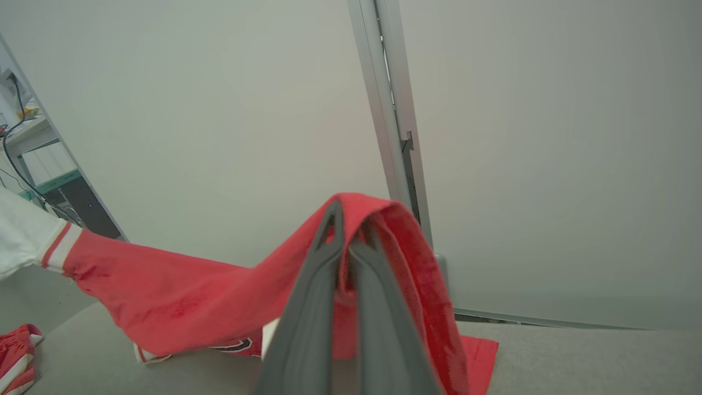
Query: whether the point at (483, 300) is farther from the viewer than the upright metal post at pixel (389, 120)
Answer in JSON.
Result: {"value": true}
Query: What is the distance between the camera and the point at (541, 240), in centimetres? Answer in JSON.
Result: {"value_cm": 47.7}
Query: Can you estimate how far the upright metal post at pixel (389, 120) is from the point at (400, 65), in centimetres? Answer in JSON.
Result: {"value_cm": 8.7}
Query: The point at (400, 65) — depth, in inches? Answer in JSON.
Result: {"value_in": 16.3}
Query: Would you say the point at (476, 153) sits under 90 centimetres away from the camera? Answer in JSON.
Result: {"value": true}
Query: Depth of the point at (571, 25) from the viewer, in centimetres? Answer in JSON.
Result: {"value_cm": 32.7}
